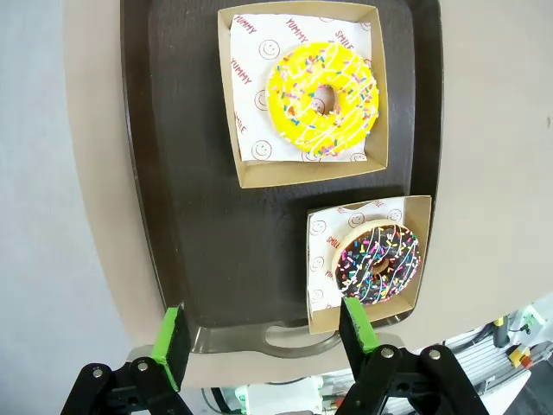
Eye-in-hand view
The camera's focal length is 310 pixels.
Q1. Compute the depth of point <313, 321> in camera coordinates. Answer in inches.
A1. Roughly 12.9 in from the viewpoint.

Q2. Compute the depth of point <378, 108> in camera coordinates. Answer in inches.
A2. Roughly 10.0 in from the viewpoint.

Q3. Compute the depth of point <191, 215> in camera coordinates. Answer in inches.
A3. Roughly 11.7 in from the viewpoint.

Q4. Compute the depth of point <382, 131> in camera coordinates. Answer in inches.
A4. Roughly 10.2 in from the viewpoint.

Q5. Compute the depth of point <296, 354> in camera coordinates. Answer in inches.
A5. Roughly 13.3 in from the viewpoint.

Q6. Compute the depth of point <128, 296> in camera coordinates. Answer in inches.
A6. Roughly 12.5 in from the viewpoint.

